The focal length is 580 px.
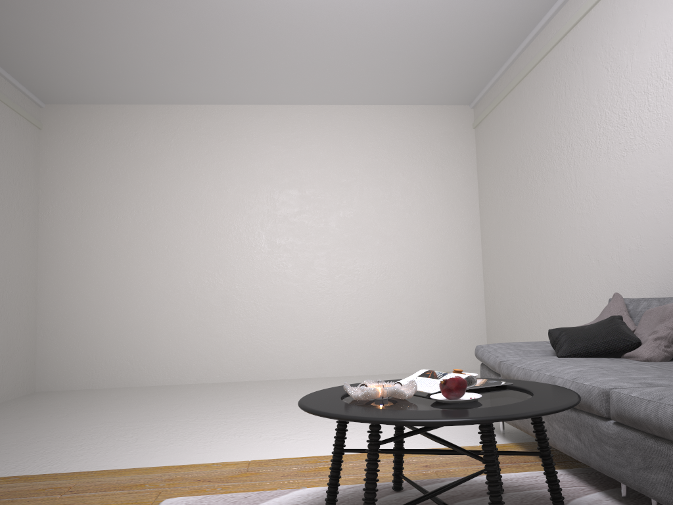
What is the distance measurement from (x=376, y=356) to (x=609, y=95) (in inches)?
151

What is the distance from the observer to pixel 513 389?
210 centimetres

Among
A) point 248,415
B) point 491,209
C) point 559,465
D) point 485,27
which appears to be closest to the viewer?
point 559,465

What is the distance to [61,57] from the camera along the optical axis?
547cm

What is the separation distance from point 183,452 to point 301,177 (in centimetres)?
417

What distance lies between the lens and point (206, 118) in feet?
22.4

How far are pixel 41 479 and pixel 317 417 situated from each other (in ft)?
6.02

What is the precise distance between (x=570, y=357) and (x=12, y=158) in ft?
18.6

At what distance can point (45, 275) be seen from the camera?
6443mm

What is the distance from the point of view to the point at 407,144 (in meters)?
7.05

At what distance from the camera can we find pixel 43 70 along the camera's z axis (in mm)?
5740

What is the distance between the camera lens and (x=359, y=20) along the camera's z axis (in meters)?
4.98

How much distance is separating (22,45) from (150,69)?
1102 millimetres

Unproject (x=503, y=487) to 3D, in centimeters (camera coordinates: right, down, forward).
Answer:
(57, 94, 233)

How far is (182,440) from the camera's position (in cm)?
356

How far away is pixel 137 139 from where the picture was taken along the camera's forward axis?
670 cm

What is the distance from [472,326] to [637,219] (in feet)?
10.8

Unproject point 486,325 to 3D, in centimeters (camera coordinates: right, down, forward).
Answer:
(150, 86, 694)

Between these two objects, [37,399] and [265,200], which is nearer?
[37,399]

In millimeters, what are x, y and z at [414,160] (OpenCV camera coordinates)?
(660, -1117, 7046)

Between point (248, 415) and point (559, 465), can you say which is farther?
point (248, 415)

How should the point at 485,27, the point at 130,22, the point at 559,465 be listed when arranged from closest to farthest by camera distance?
the point at 559,465
the point at 130,22
the point at 485,27
